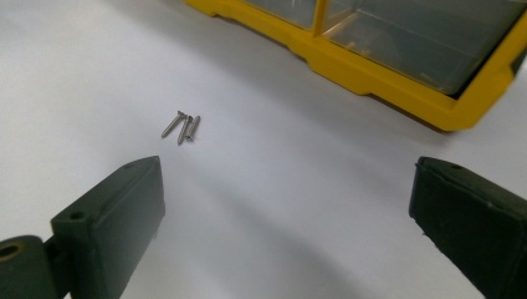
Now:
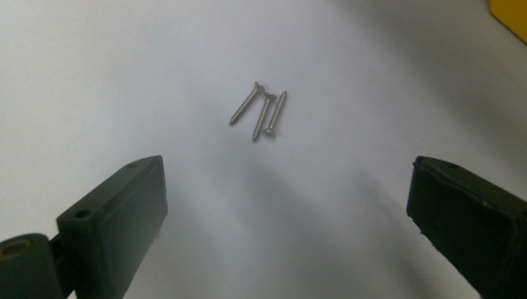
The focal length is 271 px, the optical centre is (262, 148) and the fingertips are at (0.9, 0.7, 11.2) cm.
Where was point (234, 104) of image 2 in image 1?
[163, 125]
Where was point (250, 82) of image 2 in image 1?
[174, 111]
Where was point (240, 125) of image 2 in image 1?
[169, 137]
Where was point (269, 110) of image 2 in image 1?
[188, 126]
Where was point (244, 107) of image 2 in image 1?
[171, 126]
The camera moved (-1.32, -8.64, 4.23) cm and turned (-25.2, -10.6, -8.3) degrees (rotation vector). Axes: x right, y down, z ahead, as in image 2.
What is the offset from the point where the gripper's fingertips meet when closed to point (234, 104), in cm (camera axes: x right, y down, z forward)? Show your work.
Same point in image 1: (163, 125)
Lens distortion: small
Corrected for the turn = (163, 125) rotated by (25.2, 10.6, 8.3) degrees = (221, -17)
Disparity in y = -17 - 104 = -121 px
Pixels from centre = -17 - 148 = -165 px
Depth = (focal length × move down - pixels from centre × move ahead) / disparity = (271 × (-8.64) - (-165) × 4.23) / (-121) = (-2341.44 - (-697.95)) / (-121) = -1643.49 / (-121) = 13.6 cm
Right of the camera = (x - centre x) × depth / focal length = (234 - 262) × 13.6 / 271 = -1.4 cm
Down from the camera = (y - centre y) × depth / focal length = (104 - 148) × 13.6 / 271 = -2.2 cm
From the fingertips = (right, down, depth) - fingertips = (-1.4, -2.2, 13.6) - (0.9, 0.7, 11.2) = (-2.3, -2.9, 2.4) cm
Would the fingertips close on that exact spot? no
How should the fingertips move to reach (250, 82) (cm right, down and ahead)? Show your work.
Same point in image 1: (174, 111)
Lens distortion: small
Corrected for the turn = (174, 111) rotated by (25.2, 10.6, 8.3) degrees = (233, -34)
Disparity in y = -34 - 82 = -116 px
Pixels from centre = -34 - 148 = -182 px
Depth = (focal length × move down - pixels from centre × move ahead) / disparity = (271 × (-8.64) - (-182) × 4.23) / (-116) = (-2341.44 - (-769.86)) / (-116) = -1571.58 / (-116) = 13.5 cm
Right of the camera = (x - centre x) × depth / focal length = (250 - 262) × 13.5 / 271 = -0.6 cm
Down from the camera = (y - centre y) × depth / focal length = (82 - 148) × 13.5 / 271 = -3.3 cm
From the fingertips = (right, down, depth) - fingertips = (-0.6, -3.3, 13.5) - (0.9, 0.7, 11.2) = (-1.5, -4.0, 2.3) cm
Would the fingertips close on that exact spot? no
